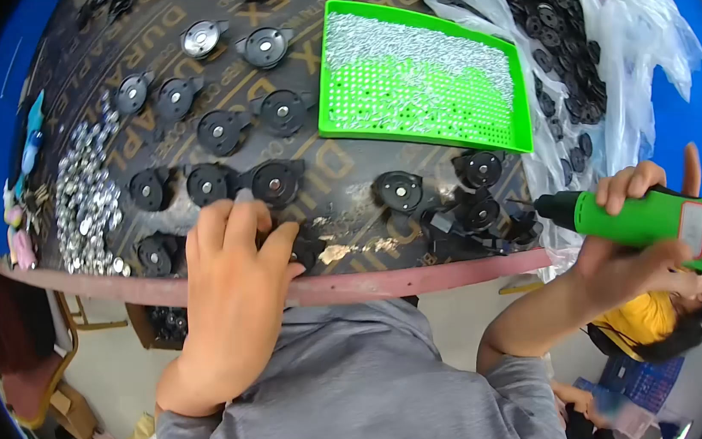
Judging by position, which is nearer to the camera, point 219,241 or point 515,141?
point 219,241

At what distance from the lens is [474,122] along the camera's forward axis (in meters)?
0.262

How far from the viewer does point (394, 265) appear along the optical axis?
0.894 ft

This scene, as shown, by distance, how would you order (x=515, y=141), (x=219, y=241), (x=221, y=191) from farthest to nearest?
1. (x=515, y=141)
2. (x=221, y=191)
3. (x=219, y=241)

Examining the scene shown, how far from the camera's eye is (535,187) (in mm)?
284

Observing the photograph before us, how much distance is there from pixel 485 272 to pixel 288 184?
247mm

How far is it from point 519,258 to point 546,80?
0.940ft

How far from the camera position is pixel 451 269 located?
0.280 meters

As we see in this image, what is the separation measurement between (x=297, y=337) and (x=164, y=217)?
211 mm

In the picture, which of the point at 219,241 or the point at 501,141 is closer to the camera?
the point at 219,241

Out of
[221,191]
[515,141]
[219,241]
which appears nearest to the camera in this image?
[219,241]

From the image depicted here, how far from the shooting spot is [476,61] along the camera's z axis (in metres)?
0.251

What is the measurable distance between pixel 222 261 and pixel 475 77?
12.63 inches

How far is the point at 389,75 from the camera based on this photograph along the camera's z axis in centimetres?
24.1

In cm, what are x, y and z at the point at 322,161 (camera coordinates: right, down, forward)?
(-2.8, -5.7, 25.2)

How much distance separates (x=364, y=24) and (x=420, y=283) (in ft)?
0.939

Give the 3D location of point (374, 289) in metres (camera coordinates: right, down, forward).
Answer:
(0.023, 0.070, 0.259)

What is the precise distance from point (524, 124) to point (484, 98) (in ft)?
0.196

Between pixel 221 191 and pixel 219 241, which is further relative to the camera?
pixel 221 191

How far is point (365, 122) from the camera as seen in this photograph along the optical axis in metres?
0.240

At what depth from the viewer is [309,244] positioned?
0.781 feet

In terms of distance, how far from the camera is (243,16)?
219 millimetres

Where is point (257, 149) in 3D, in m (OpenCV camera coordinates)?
(-0.092, -0.069, 0.240)
